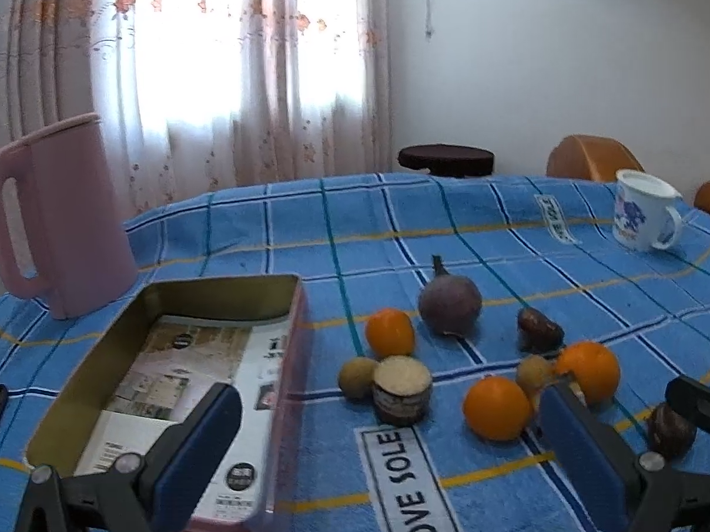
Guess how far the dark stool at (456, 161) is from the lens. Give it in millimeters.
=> 2014
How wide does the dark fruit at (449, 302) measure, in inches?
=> 1.8
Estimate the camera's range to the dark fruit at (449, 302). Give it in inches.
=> 10.1
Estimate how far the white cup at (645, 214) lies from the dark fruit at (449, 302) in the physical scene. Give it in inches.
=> 13.9
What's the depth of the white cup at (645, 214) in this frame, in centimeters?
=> 39.3
